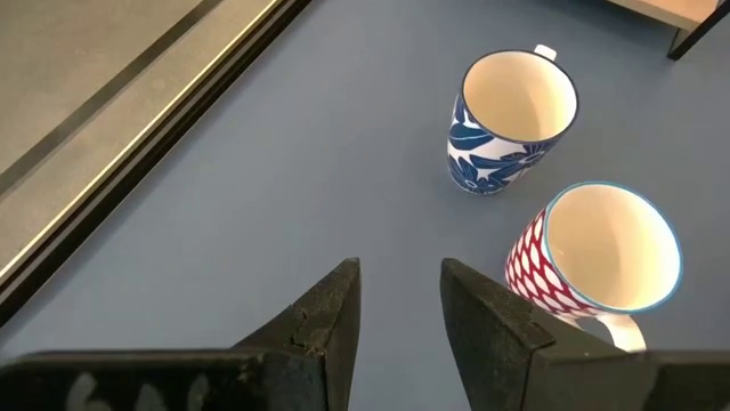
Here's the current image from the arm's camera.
The blue-patterned mug at (516, 107) within 37 cm of the fingers' ends?
Options: Yes | No
Yes
How much approach distance remains between the fingertips and the red-and-white patterned mug at (594, 264)?
Options: 15.6 cm | 11.0 cm
15.6 cm
How far left or right should I steer the arm to line up with the red-and-white patterned mug at (594, 264)?
Options: left: 16.5 cm | right: 16.5 cm
right: 16.5 cm
